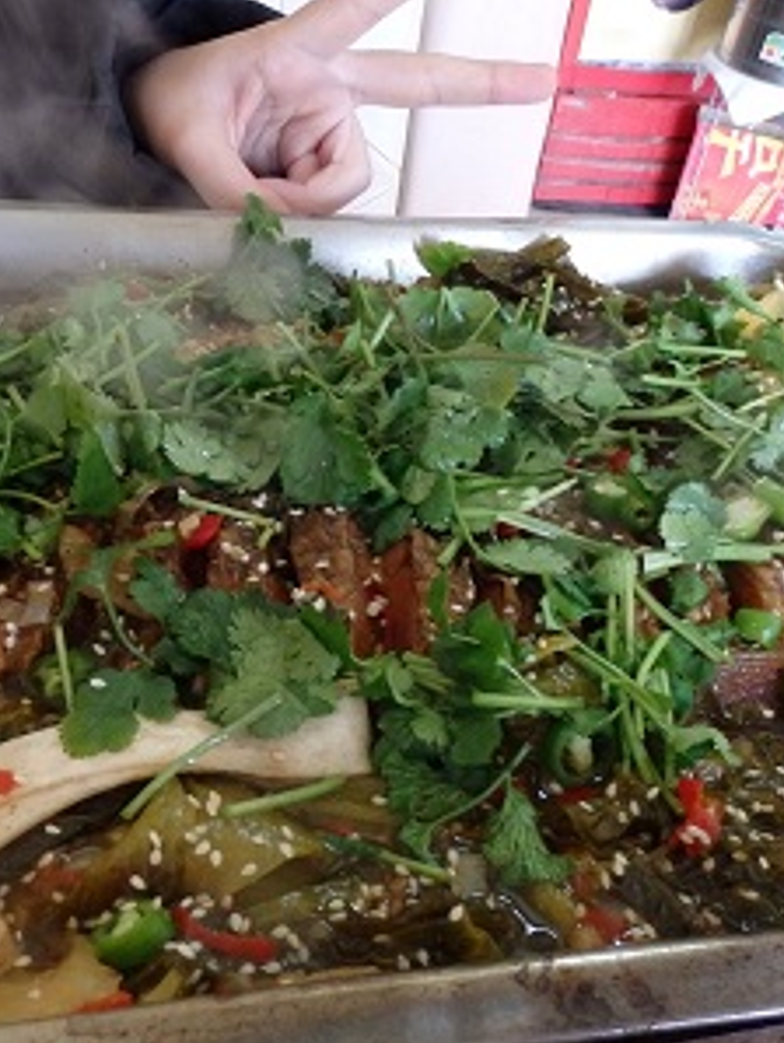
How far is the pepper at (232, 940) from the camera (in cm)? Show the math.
Opposite edges: (173, 919), (277, 955)
Real size ≈ 2.1 cm
Apparent size = √((277 - 173)² + (955 - 919)²) = 110 px
Focal length ≈ 1120 px
Depth = focal length × real size / apparent size = 1120 × 2.1 / 110 = 21.4 cm
